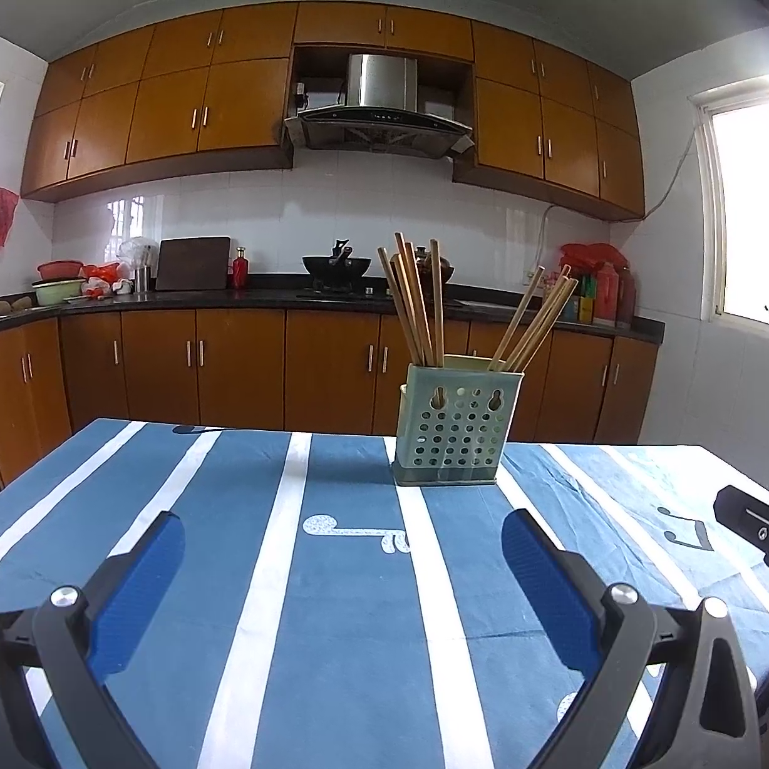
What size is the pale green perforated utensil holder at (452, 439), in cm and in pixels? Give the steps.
Actual span ≈ 15.9 cm
Edges: (449, 484), (465, 355)
Apparent span = √((465 - 449)² + (484 - 355)²) = 130 px
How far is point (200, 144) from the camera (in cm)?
142.7
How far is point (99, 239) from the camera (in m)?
1.89
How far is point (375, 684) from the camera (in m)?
0.20
